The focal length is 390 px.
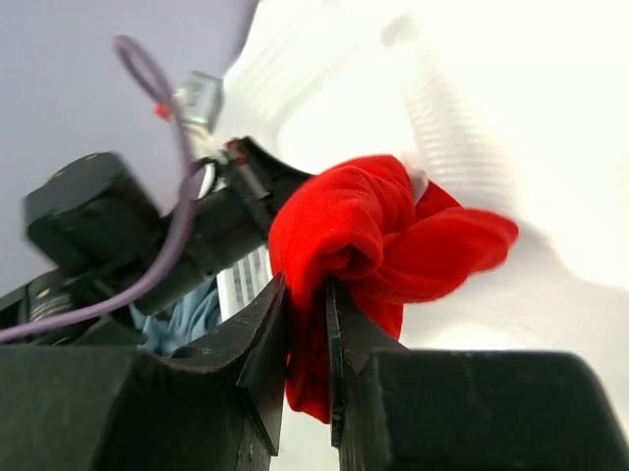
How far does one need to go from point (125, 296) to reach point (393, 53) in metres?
0.382

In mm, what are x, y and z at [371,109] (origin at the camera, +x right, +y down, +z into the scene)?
(57, -147, 456)

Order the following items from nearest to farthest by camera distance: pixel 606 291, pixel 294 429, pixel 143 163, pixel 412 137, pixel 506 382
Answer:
1. pixel 506 382
2. pixel 606 291
3. pixel 412 137
4. pixel 294 429
5. pixel 143 163

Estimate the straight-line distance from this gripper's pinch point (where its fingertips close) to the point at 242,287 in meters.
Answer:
0.373

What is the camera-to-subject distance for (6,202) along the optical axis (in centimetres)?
54.7

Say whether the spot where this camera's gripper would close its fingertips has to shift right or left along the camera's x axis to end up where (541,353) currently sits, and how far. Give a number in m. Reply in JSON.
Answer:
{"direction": "right", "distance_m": 0.025}

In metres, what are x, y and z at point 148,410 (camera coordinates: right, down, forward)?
(-0.017, 0.017, 0.036)

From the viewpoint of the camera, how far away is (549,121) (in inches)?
12.46

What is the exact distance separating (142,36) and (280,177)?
46.0 centimetres

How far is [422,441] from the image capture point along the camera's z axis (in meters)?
0.029

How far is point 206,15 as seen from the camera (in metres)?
0.645

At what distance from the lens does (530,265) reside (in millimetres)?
310

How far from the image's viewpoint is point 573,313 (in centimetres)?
28.4

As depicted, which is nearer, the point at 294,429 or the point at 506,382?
the point at 506,382

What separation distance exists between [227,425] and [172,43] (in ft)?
2.289

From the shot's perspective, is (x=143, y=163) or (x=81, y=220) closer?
(x=81, y=220)

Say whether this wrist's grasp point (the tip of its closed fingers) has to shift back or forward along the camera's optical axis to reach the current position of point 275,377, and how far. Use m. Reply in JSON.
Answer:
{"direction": "back", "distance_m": 0.053}

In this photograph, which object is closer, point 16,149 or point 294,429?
point 294,429

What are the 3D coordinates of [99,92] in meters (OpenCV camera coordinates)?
(-0.339, -0.214, 0.581)

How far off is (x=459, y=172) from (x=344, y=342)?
12.63 inches

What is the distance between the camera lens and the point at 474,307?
0.335 meters

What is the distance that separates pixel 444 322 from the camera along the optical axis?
0.352 metres

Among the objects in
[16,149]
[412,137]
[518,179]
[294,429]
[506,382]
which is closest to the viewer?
[506,382]

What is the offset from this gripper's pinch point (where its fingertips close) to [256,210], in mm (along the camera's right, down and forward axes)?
(-44, -36, 137)

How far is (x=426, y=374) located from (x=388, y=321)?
0.126 m

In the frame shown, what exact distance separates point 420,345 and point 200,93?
291mm

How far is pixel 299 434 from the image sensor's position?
1.479 feet
